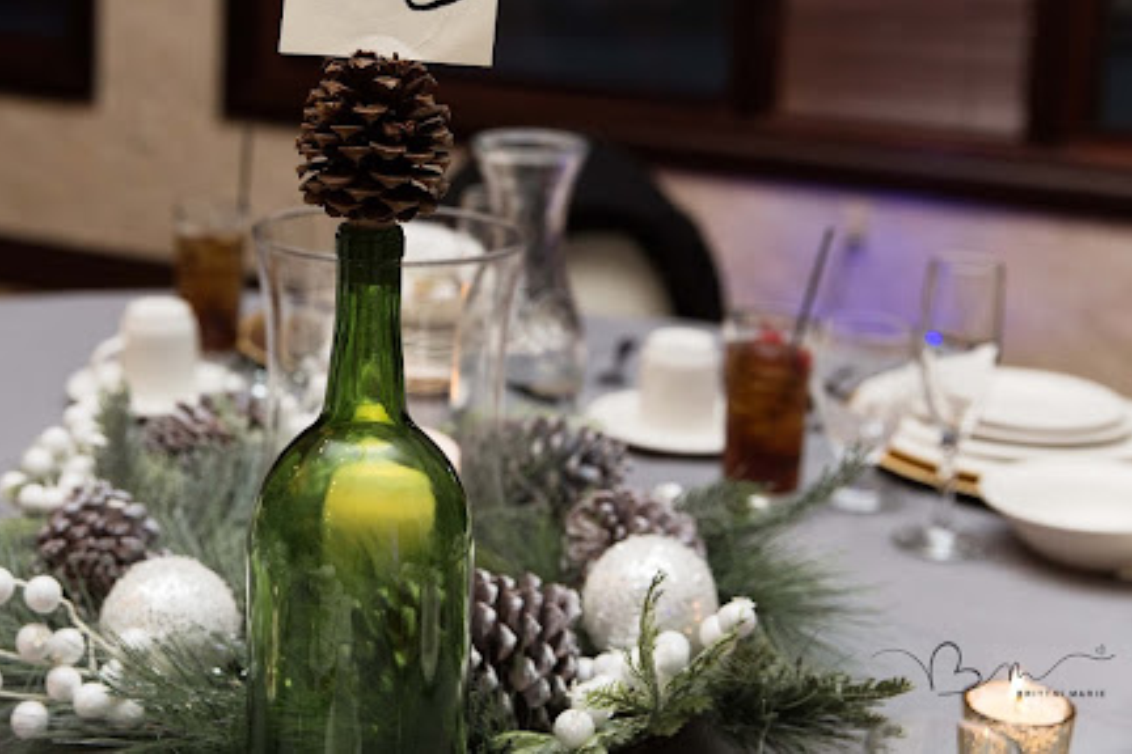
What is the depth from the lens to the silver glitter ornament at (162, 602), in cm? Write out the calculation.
Edges: (98, 616), (242, 616)
Physical size parallel to the image plane ≈ 7.5 cm
Size in pixels = 242 − 98 = 144 px
Focal length ≈ 1940 px
Distance from the camera = focal length × physical size / size in pixels = 1940 × 7.5 / 144 = 101.0 cm
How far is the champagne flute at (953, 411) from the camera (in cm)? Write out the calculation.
Edges: (970, 252), (931, 560)
Physical size parallel to the image plane ≈ 22.6 cm
Size in pixels = √((970 − 931)² + (560 − 252)²) = 310 px
Distance from the camera = focal length × physical size / size in pixels = 1940 × 22.6 / 310 = 141.4 cm
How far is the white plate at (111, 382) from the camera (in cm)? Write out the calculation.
Edges: (66, 383), (243, 386)
Physical size parallel to the image plane ≈ 15.0 cm
Size in pixels = √((243 − 66)² + (386 − 383)²) = 177 px
Distance from the camera = focal length × physical size / size in pixels = 1940 × 15.0 / 177 = 164.4 cm
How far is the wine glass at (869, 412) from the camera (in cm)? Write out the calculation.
Edges: (861, 312), (861, 514)
Physical size parallel to the image plane ≈ 15.2 cm
Size in pixels = 514 − 312 = 202 px
Distance from the camera = focal length × physical size / size in pixels = 1940 × 15.2 / 202 = 146.0 cm
